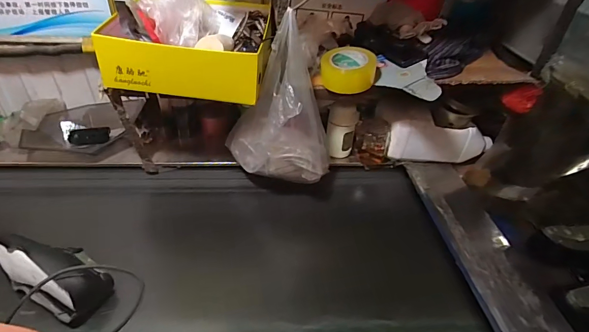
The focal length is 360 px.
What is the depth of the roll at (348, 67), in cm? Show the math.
Endpoints: (319, 70), (376, 70)
Actual size ≈ 13.0 cm
Size in pixels = 376 - 319 = 57 px
Distance = focal length · actual size / size in pixels = 360 · 13.0 / 57 = 82.1 cm
